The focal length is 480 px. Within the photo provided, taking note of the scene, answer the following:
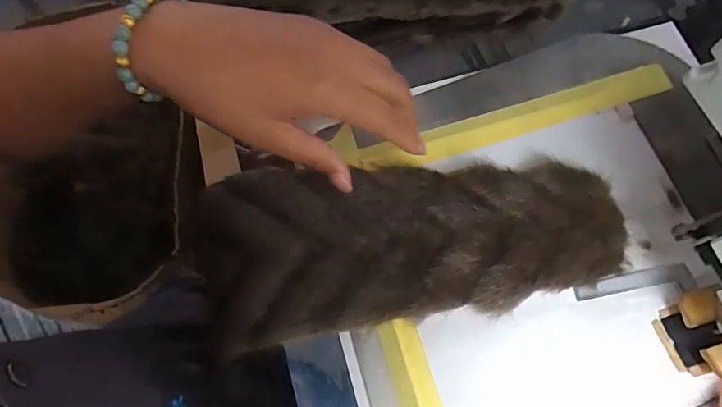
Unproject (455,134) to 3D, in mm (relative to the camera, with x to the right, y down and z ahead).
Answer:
(68, -49, 340)

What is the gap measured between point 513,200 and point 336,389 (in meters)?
0.161

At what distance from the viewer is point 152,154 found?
0.881 m

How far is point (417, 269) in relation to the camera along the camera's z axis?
293mm

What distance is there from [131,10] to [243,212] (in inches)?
5.15

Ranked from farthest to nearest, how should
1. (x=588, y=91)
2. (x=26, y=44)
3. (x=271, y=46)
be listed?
1. (x=588, y=91)
2. (x=26, y=44)
3. (x=271, y=46)

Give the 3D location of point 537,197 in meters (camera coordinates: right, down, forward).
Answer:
(0.115, -0.004, 0.311)

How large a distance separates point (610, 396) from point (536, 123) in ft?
0.606

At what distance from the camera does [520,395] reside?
0.932ft

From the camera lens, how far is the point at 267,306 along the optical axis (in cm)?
28.7

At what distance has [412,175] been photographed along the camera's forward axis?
31.6cm

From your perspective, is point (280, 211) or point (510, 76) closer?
point (280, 211)

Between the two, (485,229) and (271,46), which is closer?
(271,46)

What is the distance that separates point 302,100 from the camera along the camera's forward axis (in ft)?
0.766

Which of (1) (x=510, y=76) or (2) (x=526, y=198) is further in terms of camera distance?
(1) (x=510, y=76)

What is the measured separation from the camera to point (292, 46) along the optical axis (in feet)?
0.807

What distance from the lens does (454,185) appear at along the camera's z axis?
31.1 centimetres

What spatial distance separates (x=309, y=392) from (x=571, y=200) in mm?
203

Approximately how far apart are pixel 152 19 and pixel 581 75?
0.962ft

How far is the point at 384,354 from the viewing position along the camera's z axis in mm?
287

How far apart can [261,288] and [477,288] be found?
132 millimetres

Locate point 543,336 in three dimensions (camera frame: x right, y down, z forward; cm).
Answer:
(11.2, 8.2, 29.3)

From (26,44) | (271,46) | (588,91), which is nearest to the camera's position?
(271,46)
